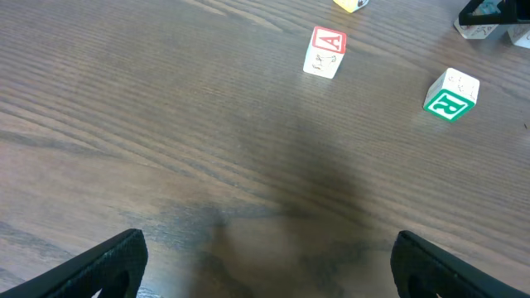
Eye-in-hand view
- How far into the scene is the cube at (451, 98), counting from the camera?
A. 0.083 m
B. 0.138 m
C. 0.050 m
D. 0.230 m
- D
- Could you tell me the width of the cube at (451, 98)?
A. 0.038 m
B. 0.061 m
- A
